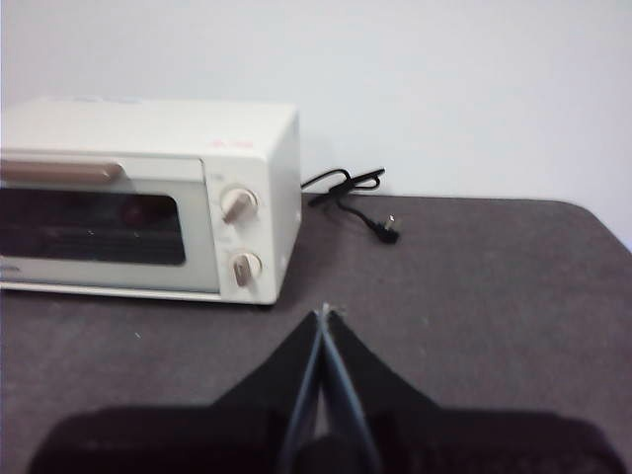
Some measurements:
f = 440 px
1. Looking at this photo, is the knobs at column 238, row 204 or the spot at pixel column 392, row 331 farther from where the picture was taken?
the spot at pixel column 392, row 331
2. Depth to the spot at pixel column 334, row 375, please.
10.1 cm
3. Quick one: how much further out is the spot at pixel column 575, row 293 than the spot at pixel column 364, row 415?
48.9 cm
